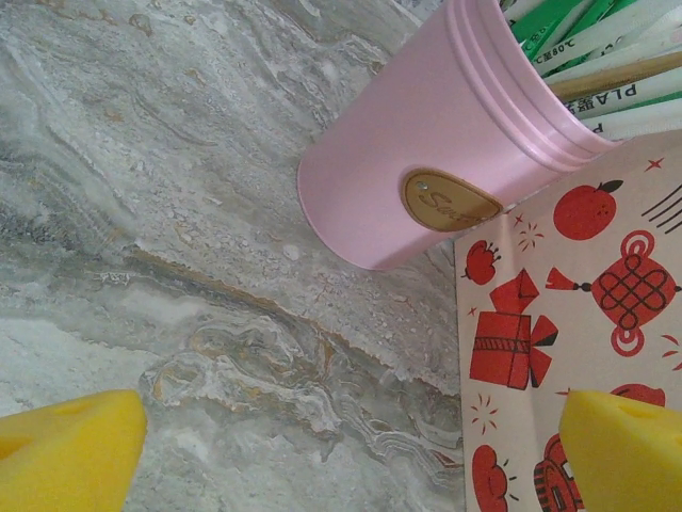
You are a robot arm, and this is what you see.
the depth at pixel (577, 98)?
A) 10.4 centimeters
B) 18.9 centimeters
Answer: B
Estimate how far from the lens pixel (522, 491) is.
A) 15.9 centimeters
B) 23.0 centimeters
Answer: B
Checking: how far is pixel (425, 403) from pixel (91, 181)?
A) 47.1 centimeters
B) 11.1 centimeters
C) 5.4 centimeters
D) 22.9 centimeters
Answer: D
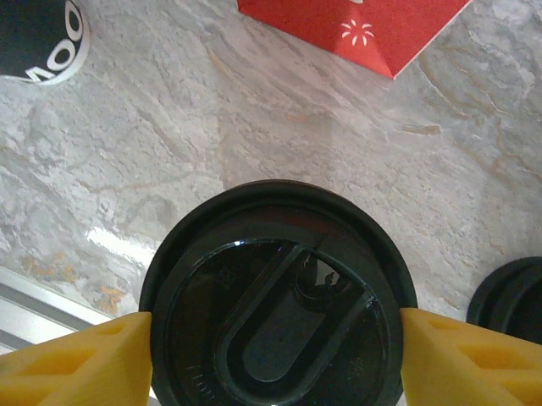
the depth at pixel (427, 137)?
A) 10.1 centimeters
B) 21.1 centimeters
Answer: B
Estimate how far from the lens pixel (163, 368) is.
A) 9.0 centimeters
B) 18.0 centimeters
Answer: A
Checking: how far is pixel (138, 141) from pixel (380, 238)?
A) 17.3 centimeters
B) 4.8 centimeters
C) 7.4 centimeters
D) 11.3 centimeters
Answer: A
